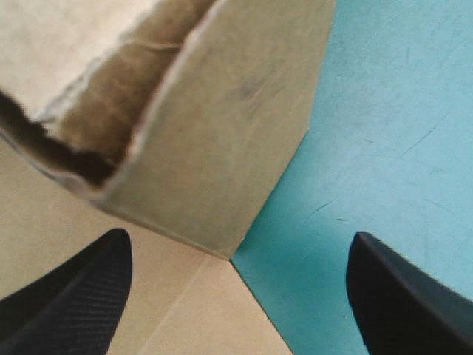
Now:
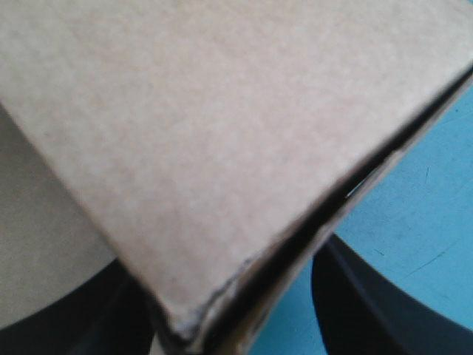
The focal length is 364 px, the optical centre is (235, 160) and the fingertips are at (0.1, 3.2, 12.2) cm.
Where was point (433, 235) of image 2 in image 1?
[421, 114]
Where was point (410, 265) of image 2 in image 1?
[401, 147]
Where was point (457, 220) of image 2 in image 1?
[444, 94]
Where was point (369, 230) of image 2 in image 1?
[356, 121]
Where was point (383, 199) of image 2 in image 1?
[365, 88]
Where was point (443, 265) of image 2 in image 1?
[435, 141]
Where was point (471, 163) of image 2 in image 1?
[453, 32]
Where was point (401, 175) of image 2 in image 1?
[381, 61]
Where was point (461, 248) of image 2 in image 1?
[451, 121]
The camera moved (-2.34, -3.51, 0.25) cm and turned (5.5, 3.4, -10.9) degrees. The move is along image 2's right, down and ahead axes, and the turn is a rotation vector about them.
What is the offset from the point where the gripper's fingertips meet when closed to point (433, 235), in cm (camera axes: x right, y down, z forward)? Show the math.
Same point in image 1: (421, 114)
Lens distortion: small
Corrected for the turn = (421, 114) rotated by (-5.5, -3.4, 10.9) degrees = (396, 183)
Parallax in y = 183 - 235 = -52 px
Pixels from centre = 183 - 160 = 23 px
Depth = (focal length * move down - pixels from centre * move ahead) / parallax = (364 * (-3.51) - 23 * 0.25) / (-52) = (-1277.64 - 5.75) / (-52) = -1283.39 / (-52) = 24.7 cm
Right of the camera: about 13.2 cm
Down from the camera: about 5.1 cm
From the fingertips = (right, down, depth) - fingertips = (13.2, 5.1, 24.7) - (0.1, 3.2, 12.2) = (13.1, 1.9, 12.5) cm
Between the fingers? no
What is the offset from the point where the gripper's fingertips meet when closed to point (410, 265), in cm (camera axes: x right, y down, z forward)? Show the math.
Same point in image 1: (401, 147)
Lens distortion: small
Corrected for the turn = (401, 147) rotated by (-5.5, -3.4, 10.9) degrees = (373, 211)
Parallax in y = 211 - 265 = -54 px
Pixels from centre = 211 - 160 = 51 px
Depth = (focal length * move down - pixels from centre * move ahead) / parallax = (364 * (-3.51) - 51 * 0.25) / (-54) = (-1277.64 - 12.75) / (-54) = -1290.39 / (-54) = 23.9 cm
Right of the camera: about 11.3 cm
Down from the camera: about 6.8 cm
From the fingertips = (right, down, depth) - fingertips = (11.3, 6.8, 23.9) - (0.1, 3.2, 12.2) = (11.2, 3.6, 11.7) cm
Between the fingers? no
